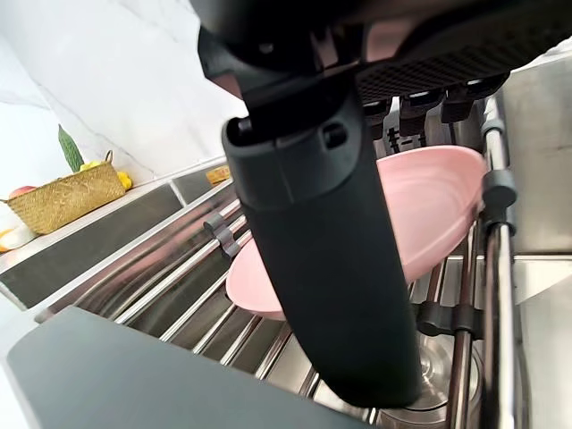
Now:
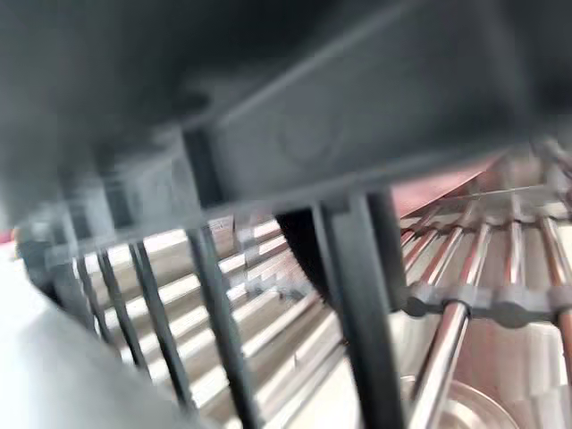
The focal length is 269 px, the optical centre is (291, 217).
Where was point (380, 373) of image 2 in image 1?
moved
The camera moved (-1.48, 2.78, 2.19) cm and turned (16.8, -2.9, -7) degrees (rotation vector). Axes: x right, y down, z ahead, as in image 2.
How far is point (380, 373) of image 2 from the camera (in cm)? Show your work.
Same point in image 1: it moved, so can't triangulate
Depth ≈ 5.5 cm
